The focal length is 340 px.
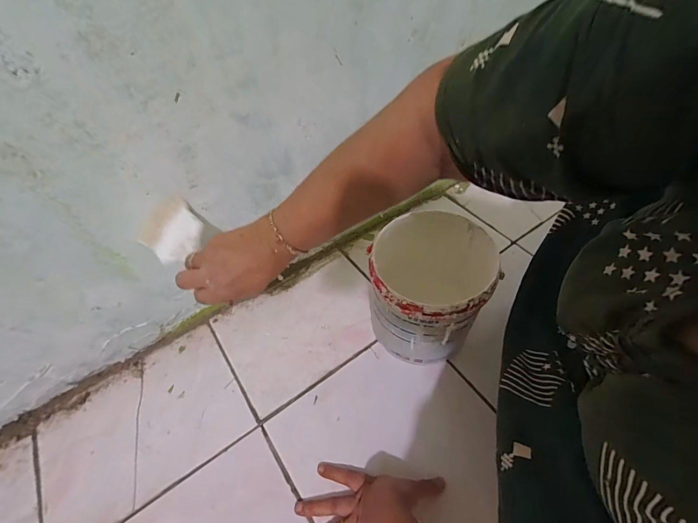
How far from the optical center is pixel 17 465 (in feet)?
1.71

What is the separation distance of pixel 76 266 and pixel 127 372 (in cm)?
24.0

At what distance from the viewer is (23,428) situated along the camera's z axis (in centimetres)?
55.5

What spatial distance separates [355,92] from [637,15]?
1.368 ft

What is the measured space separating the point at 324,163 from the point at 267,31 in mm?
188

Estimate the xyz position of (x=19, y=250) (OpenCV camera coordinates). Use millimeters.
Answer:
(-387, -12, 405)

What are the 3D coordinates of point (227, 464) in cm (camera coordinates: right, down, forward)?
(-17.7, 29.6, 50.1)

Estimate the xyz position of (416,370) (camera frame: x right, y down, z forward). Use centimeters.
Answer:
(11.2, 18.1, 57.4)

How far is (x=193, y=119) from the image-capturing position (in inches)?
16.66

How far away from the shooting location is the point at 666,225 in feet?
0.66

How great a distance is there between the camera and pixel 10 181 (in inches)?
14.13

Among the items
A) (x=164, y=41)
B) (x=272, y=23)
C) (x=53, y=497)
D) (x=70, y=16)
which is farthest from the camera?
(x=53, y=497)

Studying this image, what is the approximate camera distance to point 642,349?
0.735 ft

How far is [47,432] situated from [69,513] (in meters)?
0.14

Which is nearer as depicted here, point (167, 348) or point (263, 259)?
point (263, 259)

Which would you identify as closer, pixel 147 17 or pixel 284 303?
pixel 147 17

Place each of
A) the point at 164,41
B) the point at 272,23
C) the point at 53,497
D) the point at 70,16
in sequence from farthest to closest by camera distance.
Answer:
the point at 53,497
the point at 272,23
the point at 164,41
the point at 70,16

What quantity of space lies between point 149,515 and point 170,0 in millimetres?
623

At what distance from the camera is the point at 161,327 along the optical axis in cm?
61.3

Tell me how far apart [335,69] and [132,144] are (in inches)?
11.02

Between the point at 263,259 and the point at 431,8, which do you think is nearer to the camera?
the point at 263,259

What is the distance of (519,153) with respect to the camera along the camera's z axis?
0.772 ft

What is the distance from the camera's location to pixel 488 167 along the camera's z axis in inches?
10.28
